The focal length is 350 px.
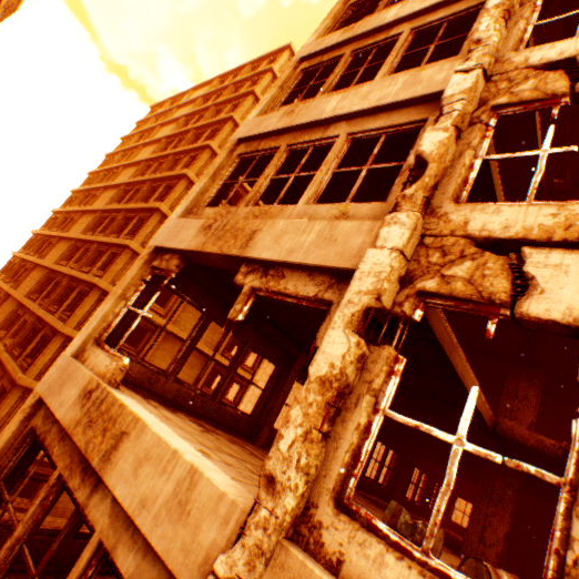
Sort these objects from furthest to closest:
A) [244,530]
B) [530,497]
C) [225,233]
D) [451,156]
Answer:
[530,497] → [225,233] → [451,156] → [244,530]

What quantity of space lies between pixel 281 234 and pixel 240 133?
4239mm

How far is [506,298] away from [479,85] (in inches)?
123

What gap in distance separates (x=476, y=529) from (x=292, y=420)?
1001 cm

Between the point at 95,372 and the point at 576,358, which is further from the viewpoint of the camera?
the point at 576,358

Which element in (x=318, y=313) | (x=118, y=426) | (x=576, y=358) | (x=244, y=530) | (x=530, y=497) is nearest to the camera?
(x=244, y=530)

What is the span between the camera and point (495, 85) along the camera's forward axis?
4293 millimetres

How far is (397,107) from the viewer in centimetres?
515

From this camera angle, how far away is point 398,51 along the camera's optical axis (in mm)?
6328

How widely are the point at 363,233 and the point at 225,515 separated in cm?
294

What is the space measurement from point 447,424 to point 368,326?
7530 millimetres

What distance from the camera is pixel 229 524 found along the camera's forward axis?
9.55 ft

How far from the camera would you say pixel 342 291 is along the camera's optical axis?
12.5ft

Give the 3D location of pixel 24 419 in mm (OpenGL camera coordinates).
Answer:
(-4075, -1994, -5784)

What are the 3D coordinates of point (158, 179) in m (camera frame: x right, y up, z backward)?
(-9.82, 8.36, -26.79)

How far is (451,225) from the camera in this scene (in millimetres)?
3459

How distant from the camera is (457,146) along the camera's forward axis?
4031 millimetres

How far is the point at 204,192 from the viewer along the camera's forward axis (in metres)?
7.33

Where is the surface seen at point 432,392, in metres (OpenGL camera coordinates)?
(2.98, -2.12, -7.35)

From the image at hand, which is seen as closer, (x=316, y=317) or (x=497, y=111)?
(x=497, y=111)

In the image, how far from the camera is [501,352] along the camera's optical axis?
433 inches

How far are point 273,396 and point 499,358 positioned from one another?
24.9 ft
